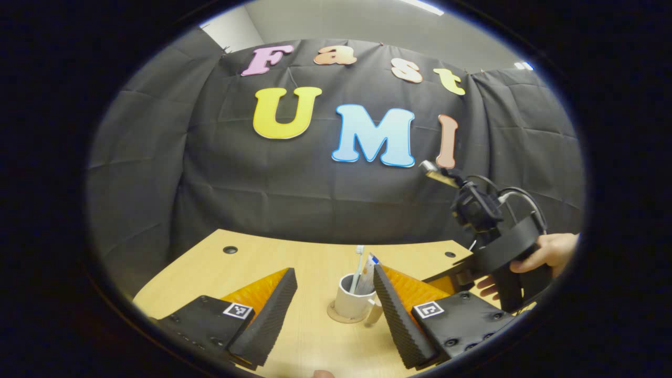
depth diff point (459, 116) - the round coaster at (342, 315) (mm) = 445
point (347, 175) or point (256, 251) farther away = point (347, 175)
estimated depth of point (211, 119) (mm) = 700
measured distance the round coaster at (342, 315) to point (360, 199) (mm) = 595
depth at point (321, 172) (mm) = 790
